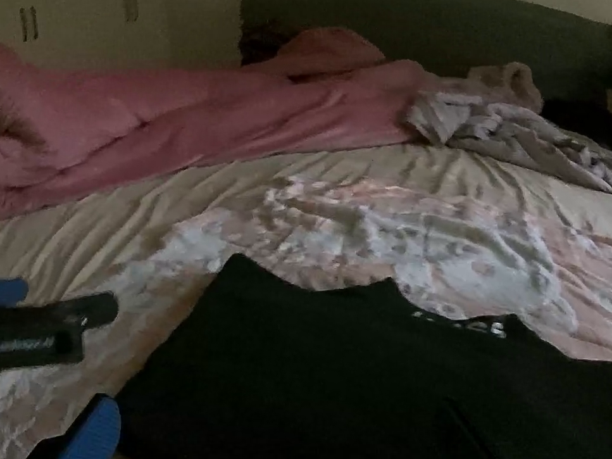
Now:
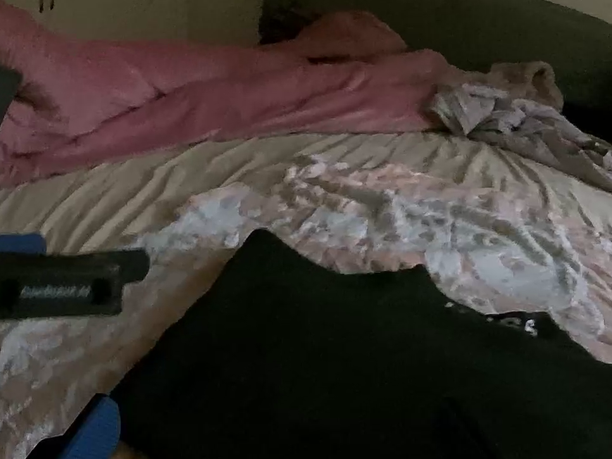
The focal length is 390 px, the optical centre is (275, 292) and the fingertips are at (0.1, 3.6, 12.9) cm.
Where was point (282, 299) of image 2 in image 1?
[258, 318]
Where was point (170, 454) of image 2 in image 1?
out of view
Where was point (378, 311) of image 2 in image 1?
[351, 322]
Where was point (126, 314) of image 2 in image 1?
[116, 341]
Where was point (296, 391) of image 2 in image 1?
[271, 400]
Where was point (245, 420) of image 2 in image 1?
[225, 428]
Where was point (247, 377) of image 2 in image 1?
[226, 390]
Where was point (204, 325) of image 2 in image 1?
[187, 346]
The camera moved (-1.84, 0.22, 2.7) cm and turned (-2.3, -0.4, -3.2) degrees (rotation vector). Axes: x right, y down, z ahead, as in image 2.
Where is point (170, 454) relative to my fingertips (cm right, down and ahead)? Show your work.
Match in image 1: out of view, so can't triangulate
Depth by eye ~ 20.8 cm
Right of the camera ~ -6.2 cm
Down from the camera ~ 9.5 cm
Offset = (right, down, depth) - fingertips = (-6.2, 9.5, 20.8) - (0.1, 3.6, 12.9) = (-6.3, 5.9, 7.9) cm
Between the fingers? no
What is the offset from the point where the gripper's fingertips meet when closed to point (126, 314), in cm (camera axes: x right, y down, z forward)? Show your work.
Match in image 1: (116, 341)
Lens distortion: small
With the camera's turn undone = (116, 341) rotated by (2.3, 0.4, 3.2) degrees = (118, 316)
Disparity in x = 118 - 126 = -8 px, too small to triangulate
Depth by eye ~ 33.0 cm
Right of the camera ~ -13.4 cm
Down from the camera ~ 2.0 cm
Offset = (right, down, depth) - fingertips = (-13.4, 2.0, 33.0) - (0.1, 3.6, 12.9) = (-13.5, -1.6, 20.1) cm
Between the fingers? no
